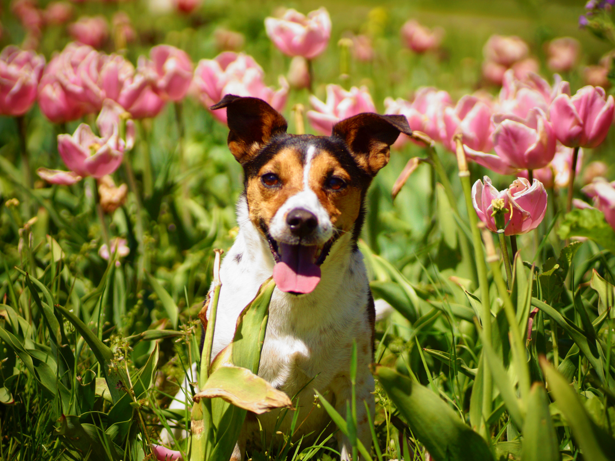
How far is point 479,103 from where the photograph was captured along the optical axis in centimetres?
256

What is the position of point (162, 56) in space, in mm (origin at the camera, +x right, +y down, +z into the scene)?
(-1113, -1343, 3938)

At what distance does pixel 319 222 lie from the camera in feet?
6.25

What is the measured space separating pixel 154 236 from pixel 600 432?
117 inches

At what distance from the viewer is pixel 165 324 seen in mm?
2651

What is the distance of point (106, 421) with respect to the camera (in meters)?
1.99

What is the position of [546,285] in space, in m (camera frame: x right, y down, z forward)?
(0.91, 0.21, 1.90)

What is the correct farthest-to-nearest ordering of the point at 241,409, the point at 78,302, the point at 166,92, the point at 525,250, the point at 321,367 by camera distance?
the point at 166,92
the point at 525,250
the point at 78,302
the point at 321,367
the point at 241,409

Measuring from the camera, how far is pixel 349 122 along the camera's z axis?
2379 mm

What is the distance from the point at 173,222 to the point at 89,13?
8370 millimetres

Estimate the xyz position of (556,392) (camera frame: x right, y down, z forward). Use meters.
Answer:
(0.65, 0.43, 1.30)

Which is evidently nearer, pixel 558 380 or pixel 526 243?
pixel 558 380

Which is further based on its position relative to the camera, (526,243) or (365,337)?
(526,243)

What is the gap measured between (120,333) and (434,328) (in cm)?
160

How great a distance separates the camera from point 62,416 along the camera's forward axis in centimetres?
171

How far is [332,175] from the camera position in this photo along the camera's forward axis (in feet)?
7.18

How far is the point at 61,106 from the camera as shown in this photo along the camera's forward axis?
3186mm

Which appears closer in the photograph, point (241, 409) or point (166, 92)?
point (241, 409)

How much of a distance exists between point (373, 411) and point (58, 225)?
2.35 m

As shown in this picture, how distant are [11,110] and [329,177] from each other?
216cm

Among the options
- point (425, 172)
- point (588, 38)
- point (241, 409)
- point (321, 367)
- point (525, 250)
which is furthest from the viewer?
point (588, 38)

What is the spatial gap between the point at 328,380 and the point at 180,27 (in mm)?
7914

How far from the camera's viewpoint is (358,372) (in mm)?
2181
